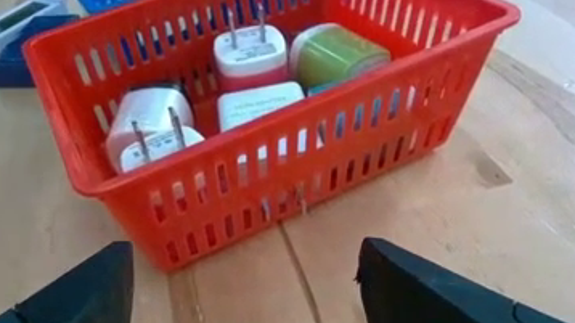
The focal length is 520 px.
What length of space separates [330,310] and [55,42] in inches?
6.02

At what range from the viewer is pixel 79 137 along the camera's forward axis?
0.185 metres

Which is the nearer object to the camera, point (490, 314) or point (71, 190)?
point (490, 314)

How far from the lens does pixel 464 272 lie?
0.176 metres

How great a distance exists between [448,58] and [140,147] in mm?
106

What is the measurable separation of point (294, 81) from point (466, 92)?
0.074m

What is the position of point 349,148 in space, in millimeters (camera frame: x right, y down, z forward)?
(20, -4, 185)

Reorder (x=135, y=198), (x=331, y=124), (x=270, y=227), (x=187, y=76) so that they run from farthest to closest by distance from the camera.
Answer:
(x=187, y=76) → (x=270, y=227) → (x=331, y=124) → (x=135, y=198)

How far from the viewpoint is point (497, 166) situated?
21.4 centimetres

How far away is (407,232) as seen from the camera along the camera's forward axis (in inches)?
7.51

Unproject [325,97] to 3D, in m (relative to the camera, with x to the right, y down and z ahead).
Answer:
(0.010, -0.019, 0.159)

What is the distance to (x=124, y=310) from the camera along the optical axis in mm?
91

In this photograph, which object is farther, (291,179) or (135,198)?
(291,179)

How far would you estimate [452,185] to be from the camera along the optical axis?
0.679 ft

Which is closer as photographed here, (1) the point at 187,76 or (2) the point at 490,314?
(2) the point at 490,314

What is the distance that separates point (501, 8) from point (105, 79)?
158 mm

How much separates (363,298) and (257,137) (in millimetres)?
63

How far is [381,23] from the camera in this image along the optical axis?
0.780 ft

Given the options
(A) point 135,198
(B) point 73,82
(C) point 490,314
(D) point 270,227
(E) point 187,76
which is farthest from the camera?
(E) point 187,76

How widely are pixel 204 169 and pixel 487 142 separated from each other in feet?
0.419

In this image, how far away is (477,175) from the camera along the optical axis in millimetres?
210

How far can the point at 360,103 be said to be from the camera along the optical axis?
0.170m

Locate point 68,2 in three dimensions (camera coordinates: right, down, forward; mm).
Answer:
(-168, -122, 384)
